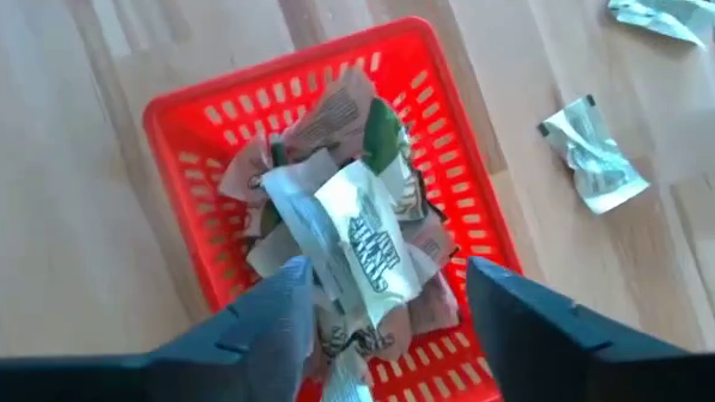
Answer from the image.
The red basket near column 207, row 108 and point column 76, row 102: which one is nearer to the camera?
the red basket near column 207, row 108
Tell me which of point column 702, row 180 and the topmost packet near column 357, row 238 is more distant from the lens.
point column 702, row 180
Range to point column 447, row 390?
6.3 inches
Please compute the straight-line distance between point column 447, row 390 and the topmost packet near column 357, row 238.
2.9 inches
